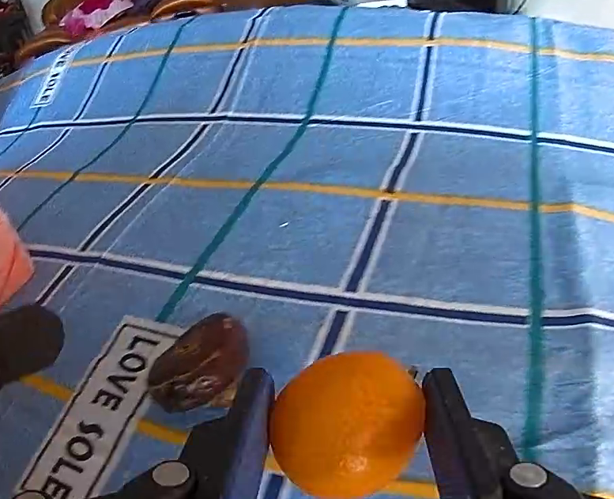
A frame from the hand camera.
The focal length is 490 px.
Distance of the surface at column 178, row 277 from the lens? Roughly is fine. Depth: 23 cm.
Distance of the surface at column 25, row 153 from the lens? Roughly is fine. Depth: 39 cm.
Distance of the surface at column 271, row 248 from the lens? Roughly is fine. Depth: 24 cm.
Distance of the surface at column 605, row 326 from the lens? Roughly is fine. Depth: 16 cm.
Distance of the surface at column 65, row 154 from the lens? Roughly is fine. Depth: 37 cm.
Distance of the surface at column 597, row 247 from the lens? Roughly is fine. Depth: 20 cm.
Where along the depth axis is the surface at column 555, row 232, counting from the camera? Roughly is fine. That's 21 cm.
